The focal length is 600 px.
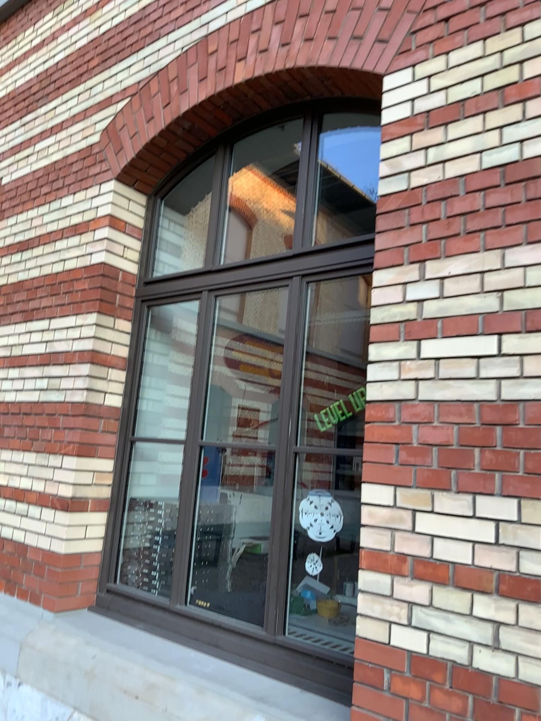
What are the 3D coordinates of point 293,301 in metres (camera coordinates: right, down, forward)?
(0.10, -0.23, 2.65)

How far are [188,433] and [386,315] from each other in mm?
1270

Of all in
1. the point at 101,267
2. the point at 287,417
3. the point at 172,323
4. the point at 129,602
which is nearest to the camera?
the point at 287,417

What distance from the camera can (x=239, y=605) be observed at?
2.80m

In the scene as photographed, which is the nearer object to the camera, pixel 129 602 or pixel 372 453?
pixel 372 453

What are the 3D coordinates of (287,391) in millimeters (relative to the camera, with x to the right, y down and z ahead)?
(78, 167, 2584)

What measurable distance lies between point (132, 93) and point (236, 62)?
841 mm

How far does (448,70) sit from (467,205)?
54 centimetres

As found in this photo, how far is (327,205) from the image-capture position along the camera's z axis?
4.75 meters

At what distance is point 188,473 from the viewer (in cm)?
293

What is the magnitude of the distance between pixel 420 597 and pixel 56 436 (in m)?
2.20

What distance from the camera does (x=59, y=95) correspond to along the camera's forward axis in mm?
4012

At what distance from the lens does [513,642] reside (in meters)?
1.66

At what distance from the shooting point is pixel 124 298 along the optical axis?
10.8ft

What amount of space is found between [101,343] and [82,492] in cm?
81

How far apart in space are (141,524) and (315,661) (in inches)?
55.3

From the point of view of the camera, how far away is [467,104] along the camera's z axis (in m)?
2.07

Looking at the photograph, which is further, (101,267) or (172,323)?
(172,323)

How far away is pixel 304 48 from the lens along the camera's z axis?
8.72ft

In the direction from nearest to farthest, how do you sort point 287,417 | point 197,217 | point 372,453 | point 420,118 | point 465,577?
point 465,577 → point 372,453 → point 420,118 → point 287,417 → point 197,217

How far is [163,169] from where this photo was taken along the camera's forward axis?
11.3 feet

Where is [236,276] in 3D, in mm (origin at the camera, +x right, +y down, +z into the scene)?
(-162, -380, 2963)

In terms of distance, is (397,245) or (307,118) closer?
(397,245)
